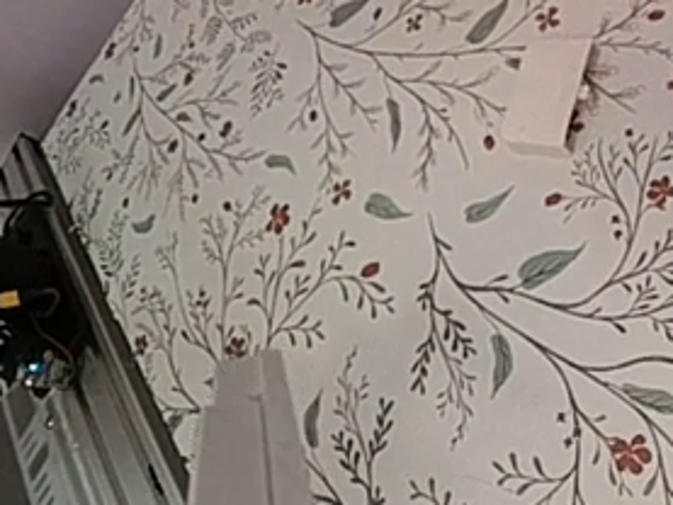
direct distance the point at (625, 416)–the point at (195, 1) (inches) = 19
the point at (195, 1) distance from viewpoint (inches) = 25
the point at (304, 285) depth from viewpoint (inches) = 17
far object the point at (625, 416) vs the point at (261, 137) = point at (261, 137)
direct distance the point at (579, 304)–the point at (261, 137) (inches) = 10
